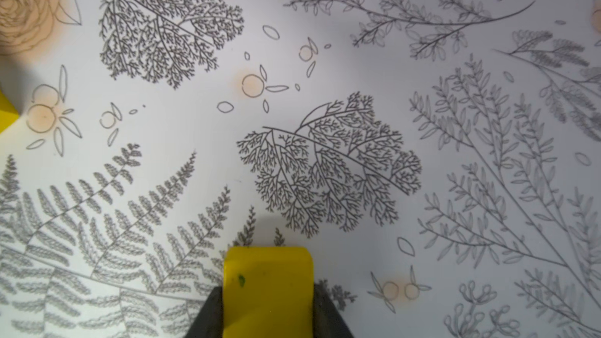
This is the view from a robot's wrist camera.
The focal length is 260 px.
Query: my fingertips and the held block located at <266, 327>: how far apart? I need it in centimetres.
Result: 1.7 cm
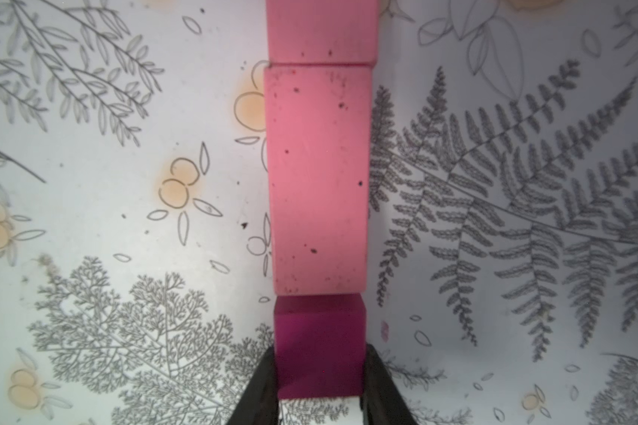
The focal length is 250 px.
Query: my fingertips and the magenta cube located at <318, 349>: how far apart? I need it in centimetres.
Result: 1.9 cm
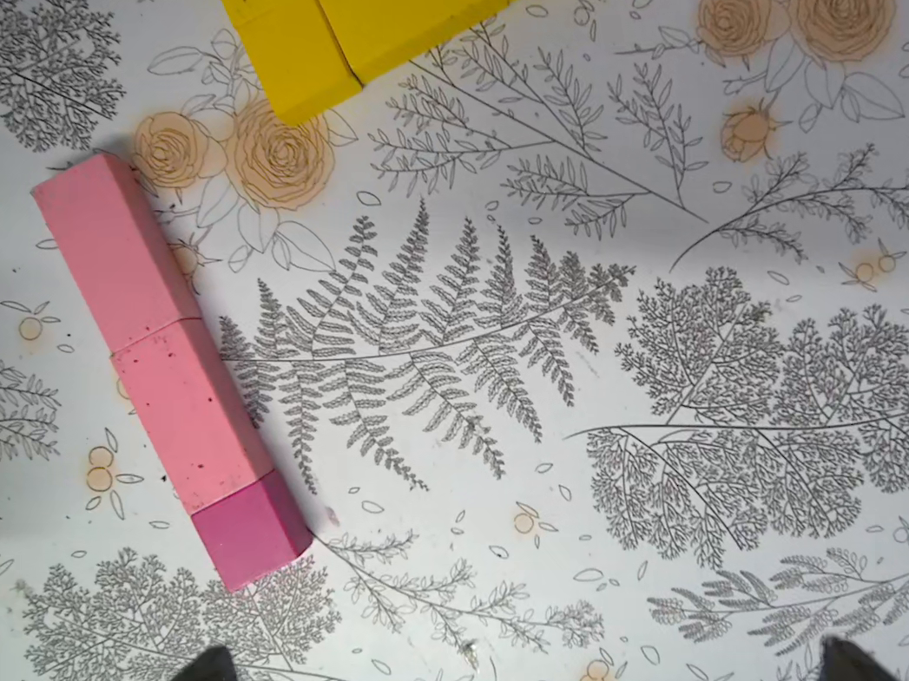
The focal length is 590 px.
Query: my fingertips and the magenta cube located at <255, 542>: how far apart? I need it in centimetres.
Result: 15.2 cm
